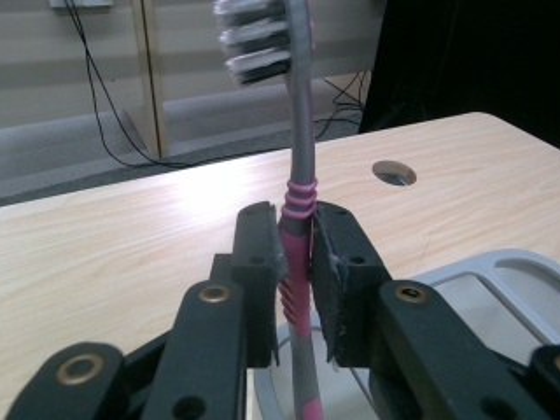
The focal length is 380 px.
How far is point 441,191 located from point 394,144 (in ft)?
0.317

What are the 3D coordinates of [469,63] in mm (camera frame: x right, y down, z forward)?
(626, -484, 1293)

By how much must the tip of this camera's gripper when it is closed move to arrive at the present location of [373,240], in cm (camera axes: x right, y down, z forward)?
(8.1, 2.0, 23.4)

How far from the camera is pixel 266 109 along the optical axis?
183.3cm

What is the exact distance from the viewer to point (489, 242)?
362 millimetres

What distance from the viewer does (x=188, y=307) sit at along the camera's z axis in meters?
0.067

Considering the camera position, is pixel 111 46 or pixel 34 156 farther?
pixel 34 156

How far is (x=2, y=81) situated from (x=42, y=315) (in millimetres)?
1117

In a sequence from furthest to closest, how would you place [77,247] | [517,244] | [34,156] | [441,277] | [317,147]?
[34,156] → [317,147] → [517,244] → [77,247] → [441,277]

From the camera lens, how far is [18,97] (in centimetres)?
109.5

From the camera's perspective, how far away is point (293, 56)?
8.7 cm

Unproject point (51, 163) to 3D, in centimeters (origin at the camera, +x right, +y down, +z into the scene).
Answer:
(-84.8, -17.2, 135.3)

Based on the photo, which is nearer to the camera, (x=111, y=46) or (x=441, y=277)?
(x=441, y=277)

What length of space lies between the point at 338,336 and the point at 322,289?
1.2 cm

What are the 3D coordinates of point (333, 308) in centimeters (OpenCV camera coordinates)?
(1.1, 2.1, 8.1)

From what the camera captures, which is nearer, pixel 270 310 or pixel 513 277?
pixel 270 310

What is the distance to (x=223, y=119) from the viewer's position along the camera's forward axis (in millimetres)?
1693

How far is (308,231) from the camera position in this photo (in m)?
0.098

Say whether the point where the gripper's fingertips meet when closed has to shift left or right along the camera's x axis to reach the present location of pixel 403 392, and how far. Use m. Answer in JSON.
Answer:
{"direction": "right", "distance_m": 0.020}

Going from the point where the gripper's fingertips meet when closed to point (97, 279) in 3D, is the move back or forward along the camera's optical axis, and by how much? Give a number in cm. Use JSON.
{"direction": "forward", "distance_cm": 16.6}

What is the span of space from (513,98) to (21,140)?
5.441 ft

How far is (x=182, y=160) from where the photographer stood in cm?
153.8

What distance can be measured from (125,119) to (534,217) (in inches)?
50.48

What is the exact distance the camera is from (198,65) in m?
1.362

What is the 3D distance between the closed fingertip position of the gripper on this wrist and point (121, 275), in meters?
0.216

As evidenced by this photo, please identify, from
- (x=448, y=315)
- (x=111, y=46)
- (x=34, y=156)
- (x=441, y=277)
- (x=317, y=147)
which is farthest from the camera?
(x=34, y=156)

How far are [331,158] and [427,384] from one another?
0.403m
